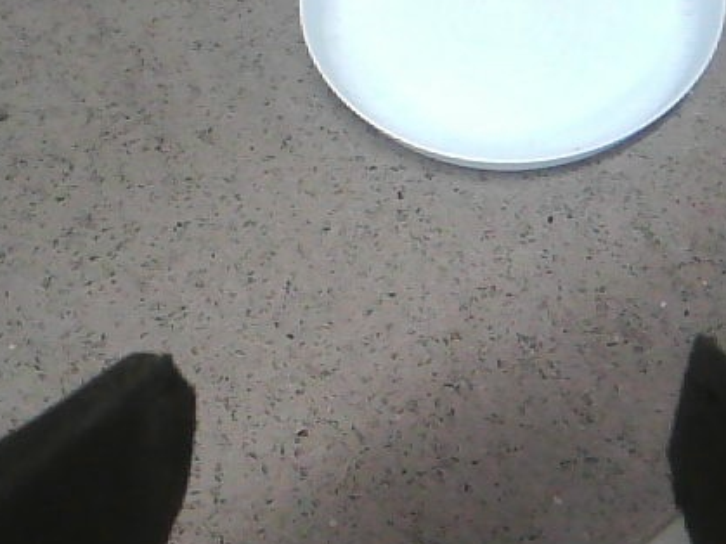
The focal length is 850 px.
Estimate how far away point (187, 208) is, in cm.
34.9
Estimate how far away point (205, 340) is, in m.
0.32
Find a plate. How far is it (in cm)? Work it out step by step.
Position in the image: (513, 4)
Edges: (300, 8), (725, 8)
Size in the image = 725 - 300 = 425 px
Physical size ≈ 18.1 cm
Distance from the camera = focal length × physical size / size in the image = 850 × 18.1 / 425 = 36.2 cm
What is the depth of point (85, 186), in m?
0.36
